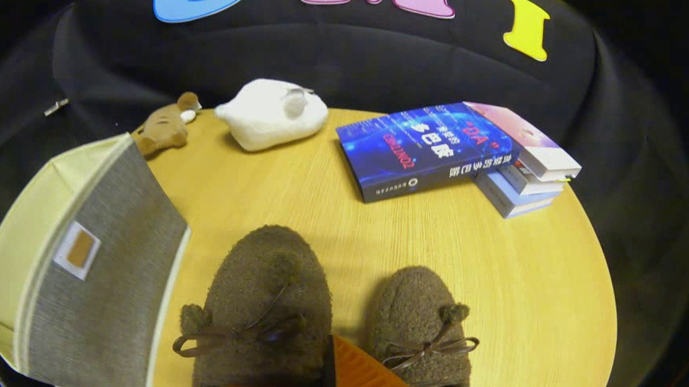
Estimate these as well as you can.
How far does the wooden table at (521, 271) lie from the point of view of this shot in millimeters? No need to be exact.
272 mm
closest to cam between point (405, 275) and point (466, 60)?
Point (405, 275)
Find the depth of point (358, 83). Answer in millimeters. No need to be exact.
607 mm
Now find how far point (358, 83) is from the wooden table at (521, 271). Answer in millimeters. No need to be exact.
576 mm
